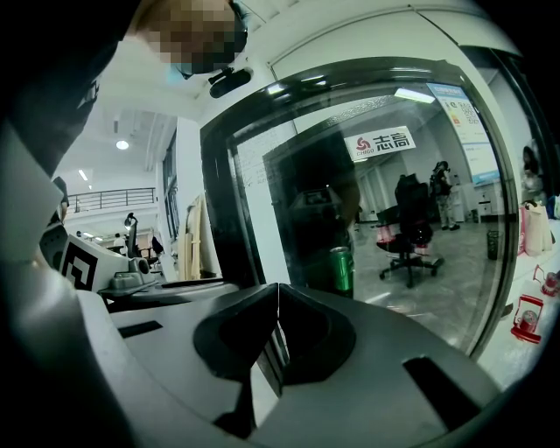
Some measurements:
Note to self: check how much farther the surface at 178,223 is from the camera than the surface at 189,130.
1.73 meters.
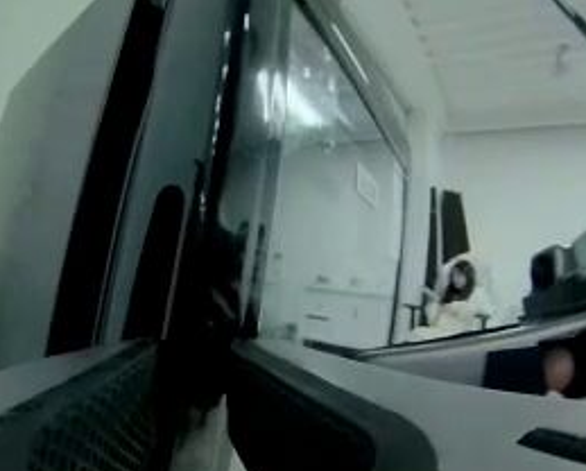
Note to self: check how much farther the surface at 406,66 is from the camera than the surface at 356,7.
0.84 meters.
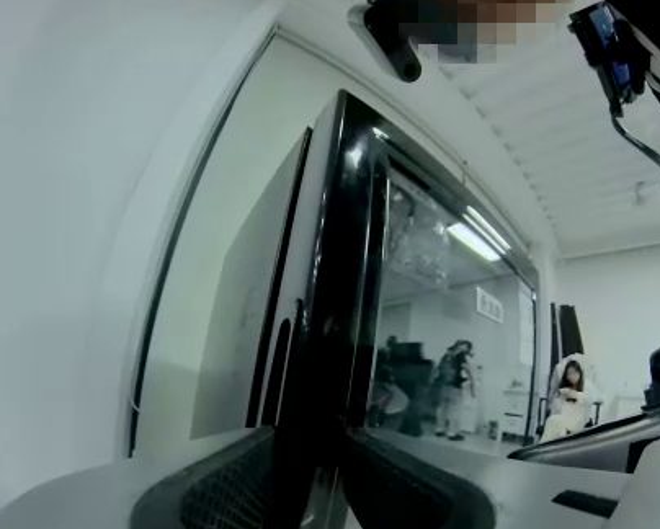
Note to self: check how much farther the surface at 471,118 is from the camera than the surface at 105,364.
1.49 meters.
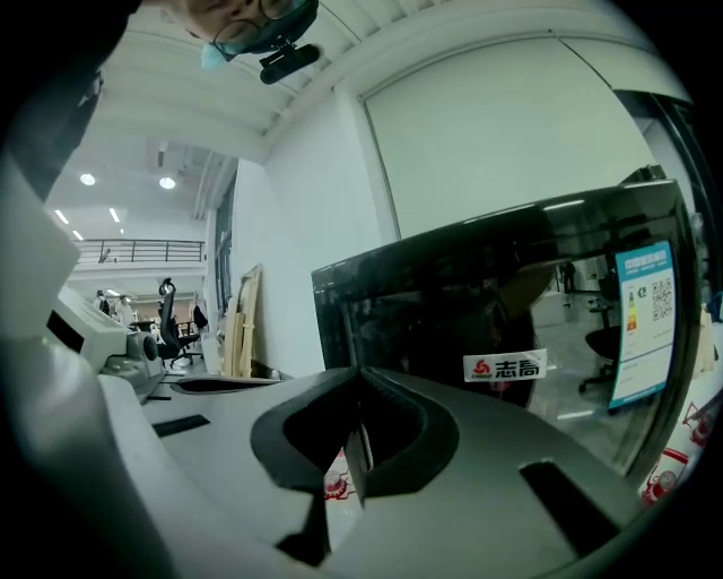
Note to self: check how much farther the surface at 389,255 is from the camera than the surface at 443,234.
0.03 meters.
